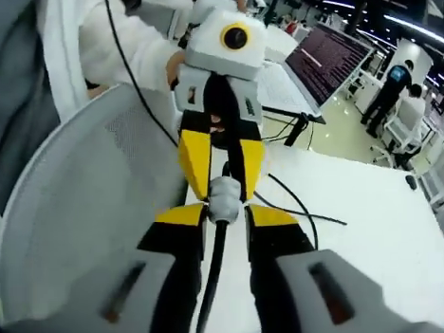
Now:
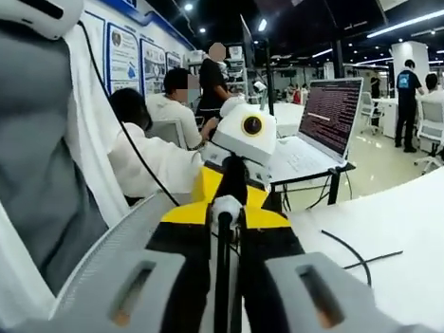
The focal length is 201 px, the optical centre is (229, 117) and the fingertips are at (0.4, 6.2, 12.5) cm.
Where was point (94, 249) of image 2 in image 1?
[42, 150]
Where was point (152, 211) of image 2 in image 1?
[114, 105]
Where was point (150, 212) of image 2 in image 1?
[111, 106]
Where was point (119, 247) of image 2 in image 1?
[69, 146]
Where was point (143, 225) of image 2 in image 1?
[101, 120]
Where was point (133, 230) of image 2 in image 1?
[88, 125]
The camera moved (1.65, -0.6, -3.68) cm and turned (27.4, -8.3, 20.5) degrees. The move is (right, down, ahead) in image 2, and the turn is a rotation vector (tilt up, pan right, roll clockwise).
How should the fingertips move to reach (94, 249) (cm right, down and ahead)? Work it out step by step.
Same point in image 1: (42, 150)
Lens distortion: too large to triangulate
Depth ~ 13.9 cm
Right of the camera ~ -14.3 cm
Down from the camera ~ 14.0 cm
From the fingertips = (right, down, depth) - fingertips = (-14.3, 14.0, 13.9) - (0.4, 6.2, 12.5) = (-14.7, 7.8, 1.4) cm
If I closed now, would that point be between the fingertips? no
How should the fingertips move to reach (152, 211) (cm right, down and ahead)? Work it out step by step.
Same point in image 1: (114, 105)
Lens distortion: too large to triangulate
Depth ~ 24.7 cm
Right of the camera ~ -11.0 cm
Down from the camera ~ 13.4 cm
From the fingertips = (right, down, depth) - fingertips = (-11.0, 13.4, 24.7) - (0.4, 6.2, 12.5) = (-11.4, 7.2, 12.2) cm
If I closed now, would that point be between the fingertips? no
